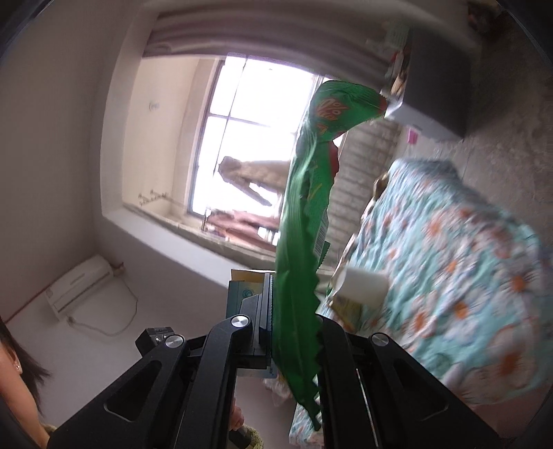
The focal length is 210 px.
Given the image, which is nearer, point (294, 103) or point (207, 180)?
point (294, 103)

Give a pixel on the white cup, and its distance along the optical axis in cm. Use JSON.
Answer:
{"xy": [363, 287], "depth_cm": 31.4}

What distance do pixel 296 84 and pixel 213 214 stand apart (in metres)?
1.89

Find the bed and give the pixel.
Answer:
(456,263)

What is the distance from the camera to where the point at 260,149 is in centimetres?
255.7

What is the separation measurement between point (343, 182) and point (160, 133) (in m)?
2.37

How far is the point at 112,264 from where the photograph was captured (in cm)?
172.0

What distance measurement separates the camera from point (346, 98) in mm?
95

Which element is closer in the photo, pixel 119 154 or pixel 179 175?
pixel 119 154

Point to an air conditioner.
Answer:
(79, 287)

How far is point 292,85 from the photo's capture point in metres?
2.18

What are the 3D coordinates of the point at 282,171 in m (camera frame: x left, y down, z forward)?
(-0.081, -0.571, 2.098)

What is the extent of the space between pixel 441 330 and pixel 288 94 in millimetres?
2734

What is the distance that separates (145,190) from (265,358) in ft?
9.51

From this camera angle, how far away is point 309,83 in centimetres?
212.3

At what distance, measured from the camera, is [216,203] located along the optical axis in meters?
2.65

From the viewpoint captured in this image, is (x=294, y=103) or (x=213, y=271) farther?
(x=294, y=103)

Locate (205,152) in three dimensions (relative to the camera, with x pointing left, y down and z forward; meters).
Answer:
(0.975, -1.064, 2.754)

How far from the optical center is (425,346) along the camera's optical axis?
0.437ft

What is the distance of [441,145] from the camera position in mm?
945
